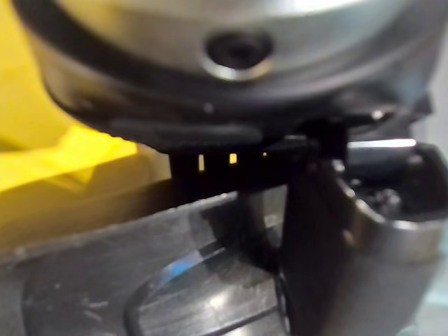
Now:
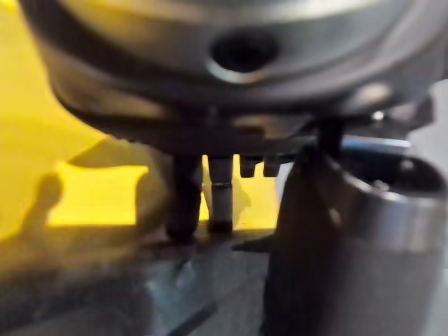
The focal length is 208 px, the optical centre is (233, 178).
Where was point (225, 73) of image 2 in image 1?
moved
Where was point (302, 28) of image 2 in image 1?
moved
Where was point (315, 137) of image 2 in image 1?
on the gripper
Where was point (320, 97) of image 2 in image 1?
on the gripper
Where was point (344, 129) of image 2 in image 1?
on the gripper
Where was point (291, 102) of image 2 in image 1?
on the gripper
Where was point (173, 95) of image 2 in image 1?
on the gripper
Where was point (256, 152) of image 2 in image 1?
on the gripper
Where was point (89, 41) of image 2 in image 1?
on the gripper
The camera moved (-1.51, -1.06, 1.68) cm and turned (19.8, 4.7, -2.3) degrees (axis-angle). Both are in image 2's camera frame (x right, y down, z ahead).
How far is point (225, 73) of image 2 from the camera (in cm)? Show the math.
Match in image 1: it moved, so can't triangulate
Estimated depth ~ 4.4 cm
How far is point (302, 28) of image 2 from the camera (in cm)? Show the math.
Match in image 1: it moved, so can't triangulate
Estimated depth ~ 3.8 cm
